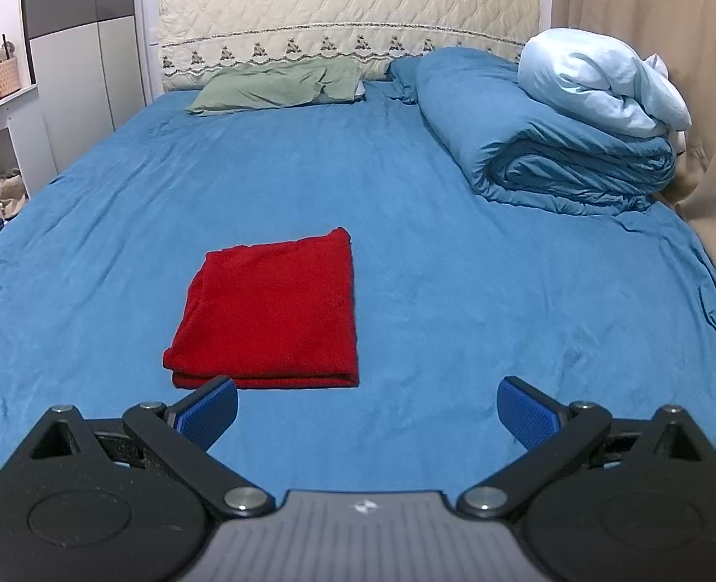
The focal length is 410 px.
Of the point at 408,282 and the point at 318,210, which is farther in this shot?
the point at 318,210

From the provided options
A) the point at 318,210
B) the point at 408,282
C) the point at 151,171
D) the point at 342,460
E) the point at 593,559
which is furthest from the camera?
the point at 151,171

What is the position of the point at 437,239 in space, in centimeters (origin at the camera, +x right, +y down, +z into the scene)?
(13.4, -8.7, 67.2)

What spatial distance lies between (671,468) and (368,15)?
1.855 metres

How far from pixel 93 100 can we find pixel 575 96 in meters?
1.697

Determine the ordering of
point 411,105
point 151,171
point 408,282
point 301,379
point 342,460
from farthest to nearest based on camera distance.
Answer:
point 411,105 → point 151,171 → point 408,282 → point 301,379 → point 342,460

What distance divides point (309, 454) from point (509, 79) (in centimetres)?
98.3

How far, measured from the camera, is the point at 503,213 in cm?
72.6

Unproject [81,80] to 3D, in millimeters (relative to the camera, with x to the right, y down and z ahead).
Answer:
(-1095, -827, 1172)

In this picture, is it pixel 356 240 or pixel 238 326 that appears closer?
pixel 238 326

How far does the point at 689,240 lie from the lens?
609mm

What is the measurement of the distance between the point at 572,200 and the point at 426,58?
0.808m

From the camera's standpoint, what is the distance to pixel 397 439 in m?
0.387

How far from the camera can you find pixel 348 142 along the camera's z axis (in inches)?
40.57

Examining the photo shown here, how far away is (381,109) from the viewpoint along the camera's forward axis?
1.272 meters

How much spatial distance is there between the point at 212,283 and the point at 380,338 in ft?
0.827

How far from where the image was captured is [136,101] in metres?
1.666

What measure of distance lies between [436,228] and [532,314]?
0.251 meters

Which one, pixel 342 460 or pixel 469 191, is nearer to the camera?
pixel 342 460

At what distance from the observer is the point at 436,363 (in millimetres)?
463

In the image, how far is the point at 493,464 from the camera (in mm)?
350

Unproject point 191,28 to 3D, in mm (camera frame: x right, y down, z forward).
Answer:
(-769, -1204, 1475)

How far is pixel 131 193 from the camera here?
84.0cm
